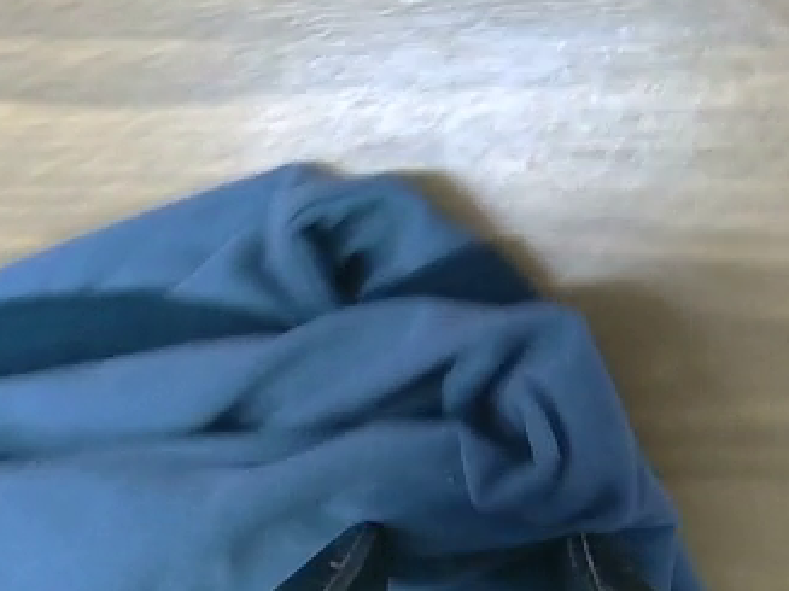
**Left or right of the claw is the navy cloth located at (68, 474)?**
Left

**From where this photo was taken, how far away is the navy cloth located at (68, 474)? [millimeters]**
162 millimeters

